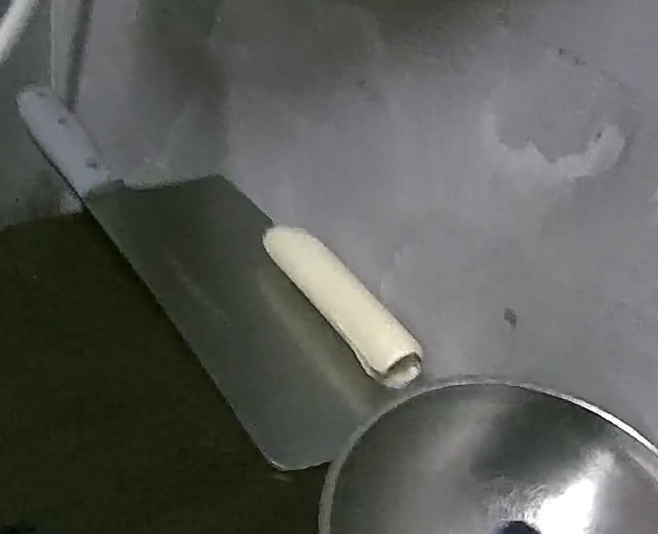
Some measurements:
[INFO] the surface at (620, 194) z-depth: 0.220 metres.
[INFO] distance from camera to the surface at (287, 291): 0.328 metres.
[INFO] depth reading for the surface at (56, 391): 0.264 metres.
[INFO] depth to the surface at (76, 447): 0.247 metres.
